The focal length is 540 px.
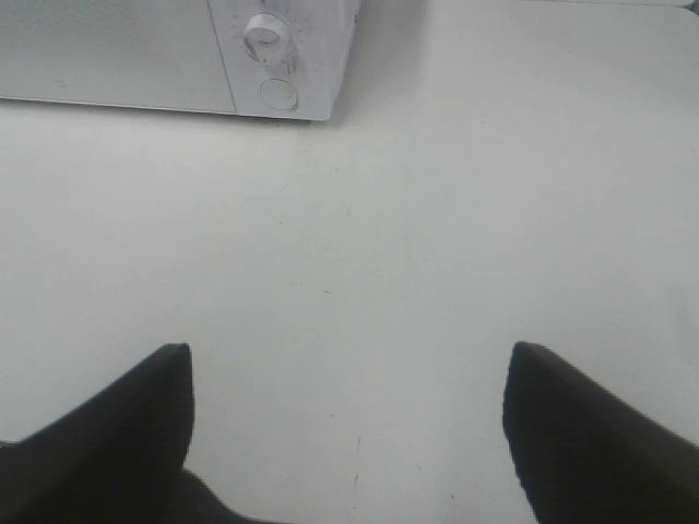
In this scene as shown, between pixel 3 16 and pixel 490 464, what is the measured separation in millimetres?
533

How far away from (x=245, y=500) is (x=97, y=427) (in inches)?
11.89

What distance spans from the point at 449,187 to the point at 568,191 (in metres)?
0.10

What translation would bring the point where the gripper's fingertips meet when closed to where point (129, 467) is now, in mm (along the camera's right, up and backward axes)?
(-36, -5, 32)

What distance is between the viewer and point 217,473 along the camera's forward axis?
1.178 ft

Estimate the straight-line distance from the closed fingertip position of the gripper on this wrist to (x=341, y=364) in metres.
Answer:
0.28

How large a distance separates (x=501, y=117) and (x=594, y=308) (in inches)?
8.51

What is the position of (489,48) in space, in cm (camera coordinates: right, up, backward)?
(15.4, 21.1, -60.2)

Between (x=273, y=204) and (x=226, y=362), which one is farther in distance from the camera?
(x=273, y=204)

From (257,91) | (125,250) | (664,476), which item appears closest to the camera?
(664,476)

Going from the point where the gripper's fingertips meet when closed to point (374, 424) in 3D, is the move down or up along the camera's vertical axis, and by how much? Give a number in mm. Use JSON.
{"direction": "down", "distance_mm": 94}

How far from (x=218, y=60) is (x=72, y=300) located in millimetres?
236

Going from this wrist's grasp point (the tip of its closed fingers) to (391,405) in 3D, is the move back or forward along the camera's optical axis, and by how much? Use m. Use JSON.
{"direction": "forward", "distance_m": 0.259}

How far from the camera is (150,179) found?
51.3 centimetres

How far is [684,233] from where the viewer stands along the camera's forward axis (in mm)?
454

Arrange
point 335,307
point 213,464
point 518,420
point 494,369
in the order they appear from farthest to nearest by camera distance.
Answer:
point 335,307, point 494,369, point 213,464, point 518,420

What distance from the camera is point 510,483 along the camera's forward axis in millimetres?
348

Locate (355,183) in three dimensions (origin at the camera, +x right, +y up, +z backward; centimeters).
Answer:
(0.5, 5.2, -49.9)

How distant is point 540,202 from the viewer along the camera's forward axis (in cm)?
47.7

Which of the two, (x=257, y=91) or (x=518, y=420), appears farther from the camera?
(x=257, y=91)

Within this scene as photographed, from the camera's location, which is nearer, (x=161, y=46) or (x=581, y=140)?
(x=161, y=46)

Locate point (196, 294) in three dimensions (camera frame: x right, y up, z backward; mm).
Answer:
(-123, -43, -438)

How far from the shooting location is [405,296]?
428mm

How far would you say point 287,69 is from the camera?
47.9 cm

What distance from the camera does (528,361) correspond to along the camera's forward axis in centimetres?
10.8

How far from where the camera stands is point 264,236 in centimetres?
46.8

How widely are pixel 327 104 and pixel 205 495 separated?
336 millimetres
